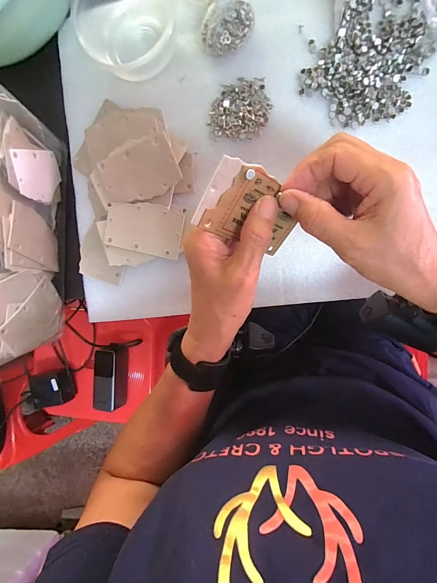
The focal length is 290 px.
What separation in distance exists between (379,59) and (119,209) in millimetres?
310

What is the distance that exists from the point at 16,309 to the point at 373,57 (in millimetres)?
443

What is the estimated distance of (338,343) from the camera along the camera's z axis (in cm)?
43.4

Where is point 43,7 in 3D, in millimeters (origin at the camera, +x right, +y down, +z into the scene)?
(-193, -316, 339)

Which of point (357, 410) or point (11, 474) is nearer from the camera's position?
point (357, 410)

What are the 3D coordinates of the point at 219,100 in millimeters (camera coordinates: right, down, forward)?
(2, -211, 324)

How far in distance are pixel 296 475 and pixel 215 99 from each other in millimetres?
365

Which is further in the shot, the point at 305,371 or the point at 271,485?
the point at 305,371

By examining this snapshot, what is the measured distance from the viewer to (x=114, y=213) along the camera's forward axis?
335 millimetres

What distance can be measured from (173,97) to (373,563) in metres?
0.43

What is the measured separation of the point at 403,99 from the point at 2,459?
3.740 ft

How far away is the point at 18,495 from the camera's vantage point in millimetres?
1401

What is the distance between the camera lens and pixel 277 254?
31.6cm

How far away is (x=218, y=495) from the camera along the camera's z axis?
19.1cm

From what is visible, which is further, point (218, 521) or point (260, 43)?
point (260, 43)

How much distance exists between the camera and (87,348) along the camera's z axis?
733 millimetres

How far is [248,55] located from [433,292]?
0.31 m

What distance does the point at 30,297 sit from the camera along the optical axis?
33.0 cm

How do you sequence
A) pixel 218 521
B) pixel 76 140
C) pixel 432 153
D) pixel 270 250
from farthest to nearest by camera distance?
pixel 76 140 → pixel 432 153 → pixel 270 250 → pixel 218 521

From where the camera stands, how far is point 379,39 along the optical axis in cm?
28.3

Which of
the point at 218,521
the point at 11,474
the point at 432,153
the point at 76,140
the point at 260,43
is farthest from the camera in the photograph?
the point at 11,474

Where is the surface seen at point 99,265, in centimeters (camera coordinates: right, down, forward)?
(-14.0, -3.1, 35.7)

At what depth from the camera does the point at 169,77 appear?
1.105 ft
